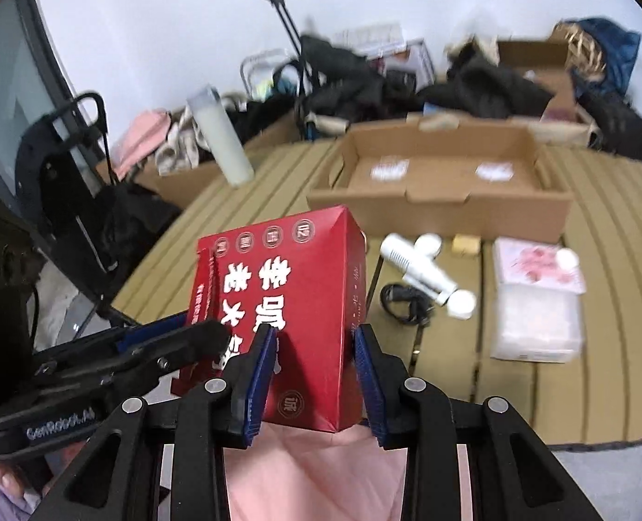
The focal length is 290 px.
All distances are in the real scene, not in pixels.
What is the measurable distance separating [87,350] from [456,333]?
28.4cm

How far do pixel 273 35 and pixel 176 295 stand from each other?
1.087 metres

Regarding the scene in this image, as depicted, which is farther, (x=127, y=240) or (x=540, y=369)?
(x=127, y=240)

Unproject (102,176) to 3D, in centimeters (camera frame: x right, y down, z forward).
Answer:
(-119.9, -46.3, 117.2)

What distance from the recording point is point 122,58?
1.086 meters

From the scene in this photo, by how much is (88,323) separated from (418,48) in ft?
6.788

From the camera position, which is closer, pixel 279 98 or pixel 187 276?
pixel 187 276

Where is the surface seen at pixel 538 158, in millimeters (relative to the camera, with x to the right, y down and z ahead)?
(296, -137, 283)

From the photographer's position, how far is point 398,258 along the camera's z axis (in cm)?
29.1

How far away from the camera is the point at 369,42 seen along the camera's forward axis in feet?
2.660

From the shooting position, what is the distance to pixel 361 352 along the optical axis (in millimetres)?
99

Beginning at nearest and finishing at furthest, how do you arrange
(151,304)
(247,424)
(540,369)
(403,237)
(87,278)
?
(247,424) → (540,369) → (403,237) → (151,304) → (87,278)

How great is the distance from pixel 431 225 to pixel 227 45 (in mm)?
1254

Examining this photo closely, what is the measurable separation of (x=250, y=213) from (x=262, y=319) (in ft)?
1.242

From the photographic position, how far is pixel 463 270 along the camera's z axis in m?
0.275

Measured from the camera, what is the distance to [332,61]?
28.42 inches

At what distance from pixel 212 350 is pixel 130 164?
1405mm

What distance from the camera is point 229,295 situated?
0.144 metres

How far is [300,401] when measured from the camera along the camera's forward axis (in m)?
0.104

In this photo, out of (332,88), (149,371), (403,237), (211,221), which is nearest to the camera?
(149,371)

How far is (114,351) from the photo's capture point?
0.130m

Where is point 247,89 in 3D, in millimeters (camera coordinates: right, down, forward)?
(-332, -779, 1094)

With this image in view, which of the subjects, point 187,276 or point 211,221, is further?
point 211,221
